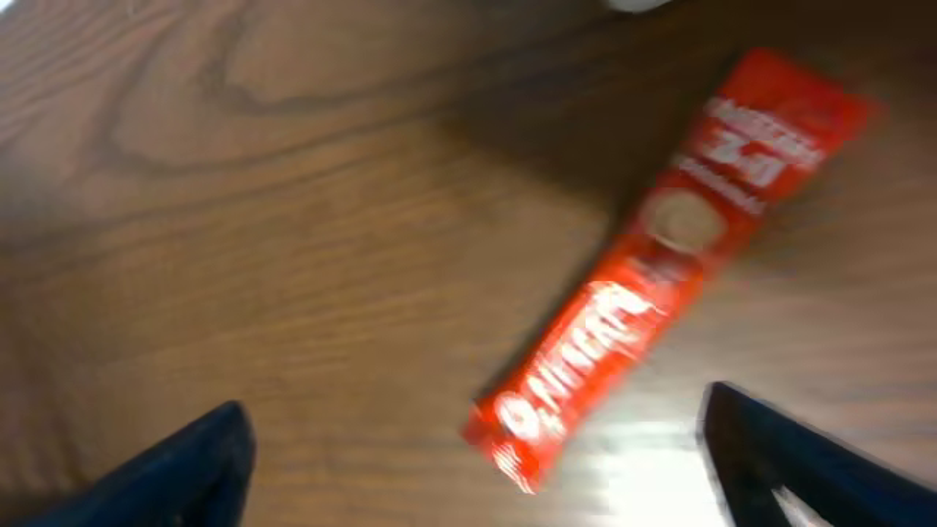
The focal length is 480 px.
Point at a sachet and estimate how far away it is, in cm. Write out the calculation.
Position in the image: (661, 278)
Endpoints: (482, 450), (815, 76)
Apparent size = sqrt((815 - 482)**2 + (450 - 76)**2) = 501 px
True size ~ 16.0 cm
Distance = focal length * true size / apparent size = 480 * 16.0 / 501 = 15.3 cm
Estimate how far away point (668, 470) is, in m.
0.157
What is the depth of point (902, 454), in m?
0.133
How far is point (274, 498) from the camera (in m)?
0.225
